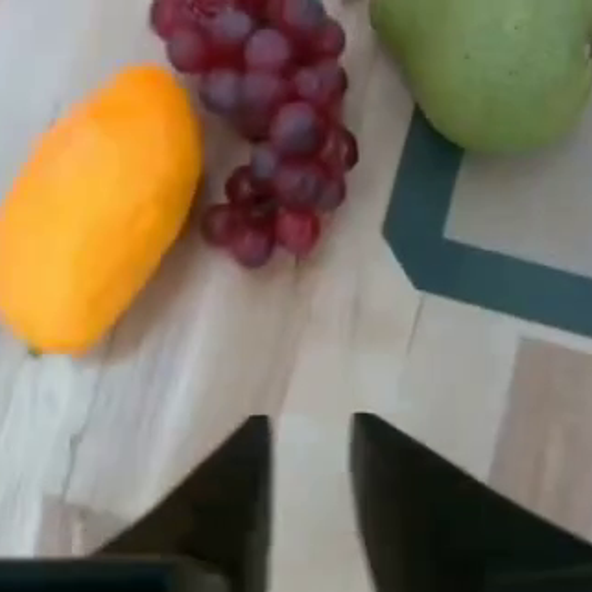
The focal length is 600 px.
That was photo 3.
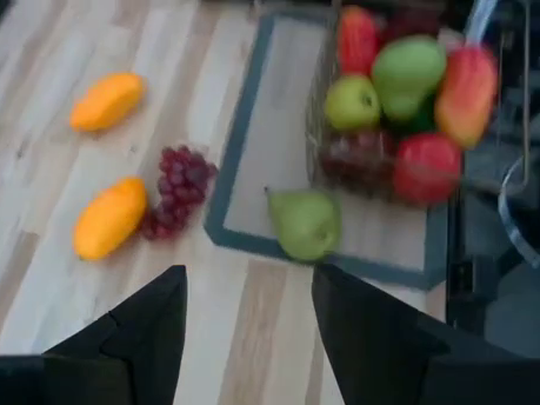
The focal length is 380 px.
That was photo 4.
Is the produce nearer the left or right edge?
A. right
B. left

B

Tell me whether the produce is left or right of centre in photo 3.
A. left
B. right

A

